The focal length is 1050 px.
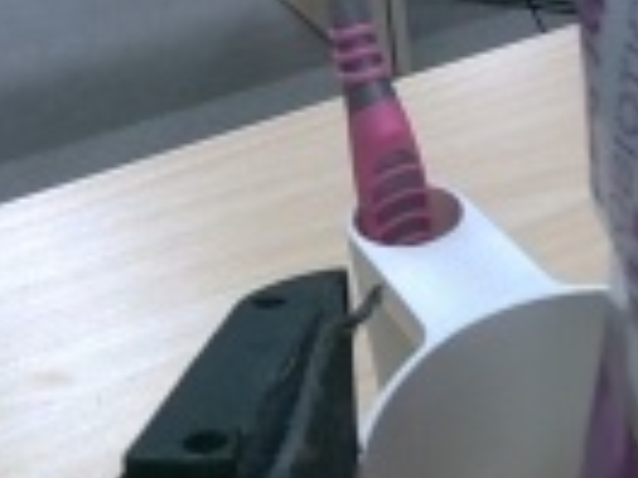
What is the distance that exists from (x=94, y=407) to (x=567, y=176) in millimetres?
178

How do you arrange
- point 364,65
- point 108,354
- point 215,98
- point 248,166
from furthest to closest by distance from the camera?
point 215,98, point 248,166, point 108,354, point 364,65

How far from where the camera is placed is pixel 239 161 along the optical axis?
409mm

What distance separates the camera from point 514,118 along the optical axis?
40.7 centimetres

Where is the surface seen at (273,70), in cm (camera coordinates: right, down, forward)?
(-7.3, -30.1, 192.8)

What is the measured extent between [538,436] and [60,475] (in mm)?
154

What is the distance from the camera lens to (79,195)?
0.404 metres

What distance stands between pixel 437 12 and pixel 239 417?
1.933 m

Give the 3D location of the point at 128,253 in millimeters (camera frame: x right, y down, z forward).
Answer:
(-61, 5, 366)

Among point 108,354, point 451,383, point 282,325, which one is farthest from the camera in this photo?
point 108,354

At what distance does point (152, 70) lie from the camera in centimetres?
198.3

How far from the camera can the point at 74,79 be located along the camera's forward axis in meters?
1.981

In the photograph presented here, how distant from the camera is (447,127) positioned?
41.0 centimetres

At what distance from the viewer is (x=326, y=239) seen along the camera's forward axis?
356 millimetres

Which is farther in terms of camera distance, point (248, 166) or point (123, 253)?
point (248, 166)

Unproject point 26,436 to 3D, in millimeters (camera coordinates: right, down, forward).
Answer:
(-76, 53, 296)

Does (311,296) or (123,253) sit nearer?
(311,296)

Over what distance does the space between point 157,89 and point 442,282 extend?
5.857 feet

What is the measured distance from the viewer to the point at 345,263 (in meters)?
0.344

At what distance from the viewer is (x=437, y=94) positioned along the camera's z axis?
1.424 feet

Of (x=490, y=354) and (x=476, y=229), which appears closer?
(x=490, y=354)

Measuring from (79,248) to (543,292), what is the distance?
0.242 m

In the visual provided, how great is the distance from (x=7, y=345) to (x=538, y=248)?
0.538ft
